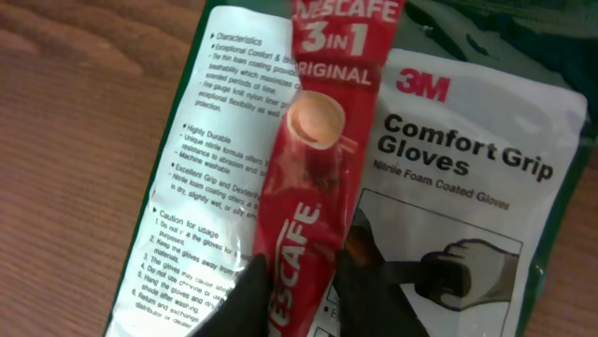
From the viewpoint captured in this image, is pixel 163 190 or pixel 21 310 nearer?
pixel 163 190

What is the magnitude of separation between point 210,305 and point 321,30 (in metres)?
0.095

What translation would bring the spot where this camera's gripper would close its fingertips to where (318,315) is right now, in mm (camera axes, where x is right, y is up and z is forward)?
(7, -13, 2)

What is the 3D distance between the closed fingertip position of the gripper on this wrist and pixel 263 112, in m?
0.055

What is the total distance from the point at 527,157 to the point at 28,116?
0.197 meters

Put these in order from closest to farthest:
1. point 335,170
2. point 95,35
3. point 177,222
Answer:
point 335,170
point 177,222
point 95,35

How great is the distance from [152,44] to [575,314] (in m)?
0.174

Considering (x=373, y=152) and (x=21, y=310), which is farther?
(x=21, y=310)

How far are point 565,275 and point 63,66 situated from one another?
20.6 centimetres

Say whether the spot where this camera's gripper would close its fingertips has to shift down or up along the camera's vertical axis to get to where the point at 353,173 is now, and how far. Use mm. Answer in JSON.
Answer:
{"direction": "up", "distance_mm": 33}

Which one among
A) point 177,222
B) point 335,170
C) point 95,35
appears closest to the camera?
point 335,170

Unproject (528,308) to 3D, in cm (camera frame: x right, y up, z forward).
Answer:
(6.9, -4.2, 8.9)

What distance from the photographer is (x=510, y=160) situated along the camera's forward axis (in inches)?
3.43

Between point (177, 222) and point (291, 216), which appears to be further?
point (177, 222)

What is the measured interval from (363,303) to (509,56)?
8.5 centimetres

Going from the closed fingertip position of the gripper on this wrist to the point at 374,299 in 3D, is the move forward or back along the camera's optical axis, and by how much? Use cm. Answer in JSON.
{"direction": "back", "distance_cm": 3.0}

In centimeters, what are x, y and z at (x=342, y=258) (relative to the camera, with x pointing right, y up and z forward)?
(1.3, -2.6, 8.5)

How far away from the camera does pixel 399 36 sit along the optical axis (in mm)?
96

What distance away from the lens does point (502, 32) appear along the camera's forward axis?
0.092 m

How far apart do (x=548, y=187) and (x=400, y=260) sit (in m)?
0.047

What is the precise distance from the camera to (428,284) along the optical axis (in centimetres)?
8.8

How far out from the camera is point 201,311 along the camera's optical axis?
0.104 meters

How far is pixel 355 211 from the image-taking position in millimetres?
96

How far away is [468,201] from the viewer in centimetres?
8.8

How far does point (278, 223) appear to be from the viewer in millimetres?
86

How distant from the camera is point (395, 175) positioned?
0.094m

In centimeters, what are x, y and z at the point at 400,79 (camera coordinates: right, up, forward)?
(3.3, 2.8, 9.5)
